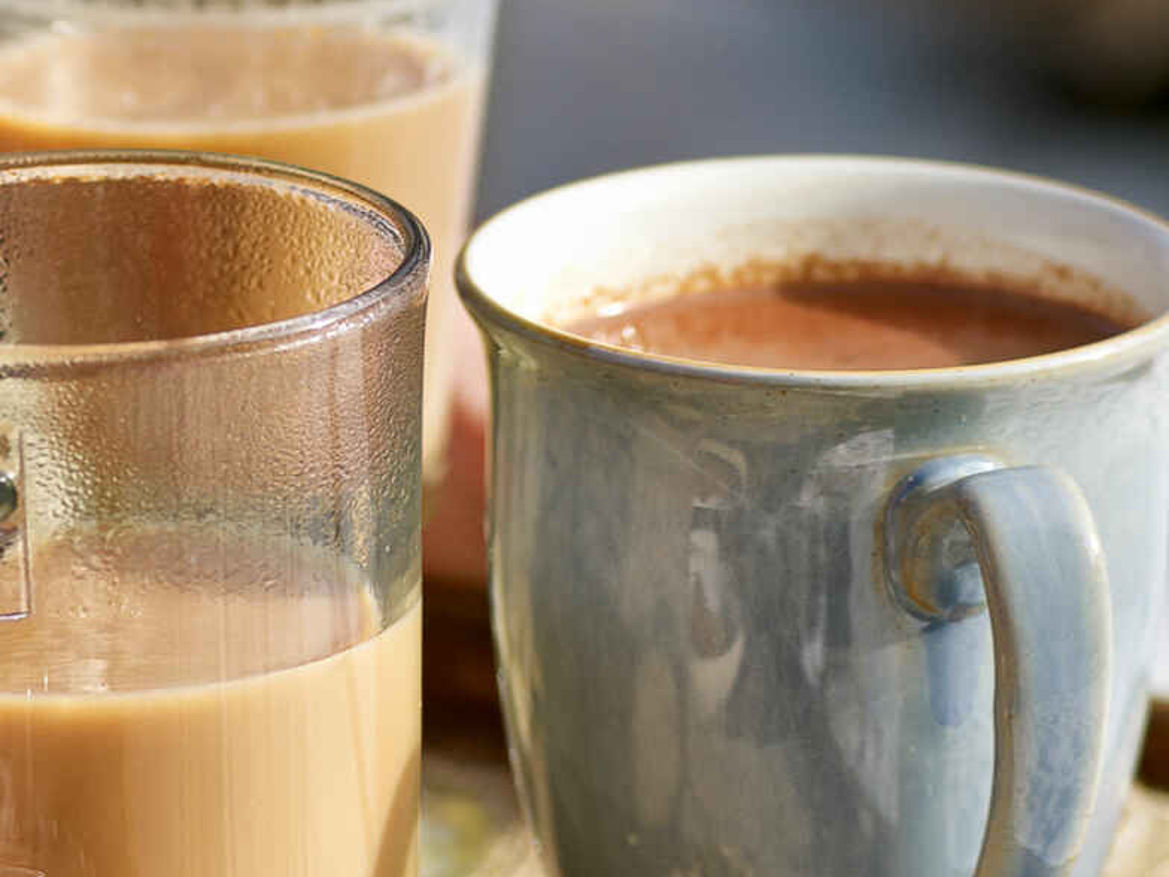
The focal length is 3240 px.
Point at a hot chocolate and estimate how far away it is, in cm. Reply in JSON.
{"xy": [855, 325], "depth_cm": 44.9}
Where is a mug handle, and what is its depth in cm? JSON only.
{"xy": [1032, 715], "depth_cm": 38.0}
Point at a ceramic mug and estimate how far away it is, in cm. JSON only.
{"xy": [823, 612], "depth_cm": 39.4}
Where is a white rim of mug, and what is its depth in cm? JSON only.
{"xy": [950, 375], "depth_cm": 38.2}
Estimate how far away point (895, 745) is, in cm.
39.9
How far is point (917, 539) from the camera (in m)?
0.387
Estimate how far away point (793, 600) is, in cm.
39.4
